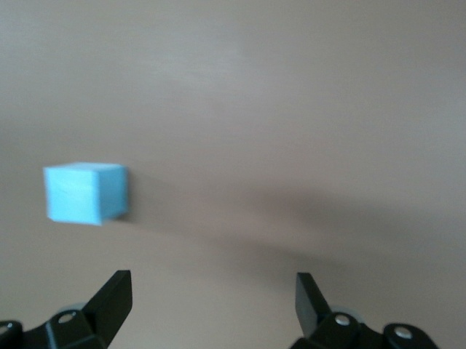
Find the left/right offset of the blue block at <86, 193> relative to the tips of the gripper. Left by 154 millimetres.
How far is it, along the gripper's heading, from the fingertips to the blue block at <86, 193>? 154 millimetres.
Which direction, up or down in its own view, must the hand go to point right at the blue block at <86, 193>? Up.
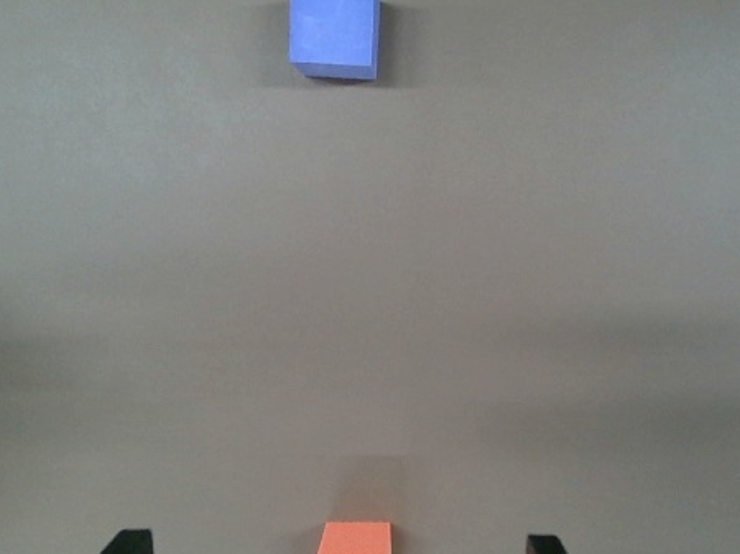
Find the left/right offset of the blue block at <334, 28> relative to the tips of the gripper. Left by 24 millimetres.
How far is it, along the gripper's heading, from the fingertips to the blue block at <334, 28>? 315 millimetres.
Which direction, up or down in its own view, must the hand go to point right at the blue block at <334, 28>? Up.
